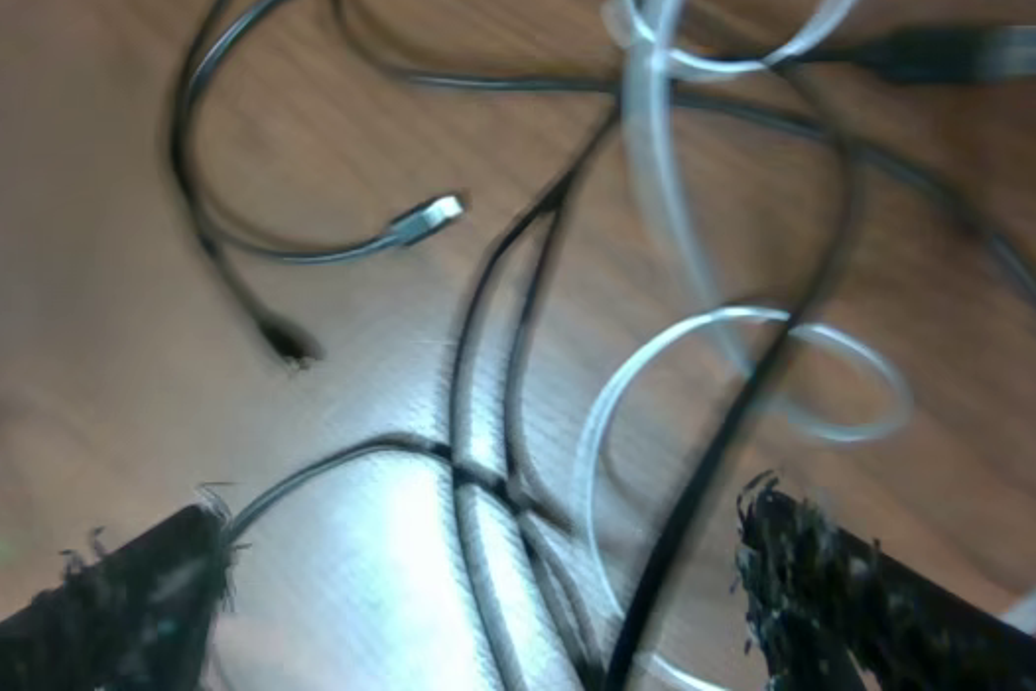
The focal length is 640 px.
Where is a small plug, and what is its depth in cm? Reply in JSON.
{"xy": [436, 215], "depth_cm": 24.4}
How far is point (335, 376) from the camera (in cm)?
26.7
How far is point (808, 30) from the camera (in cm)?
19.2
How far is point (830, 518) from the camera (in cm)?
20.0
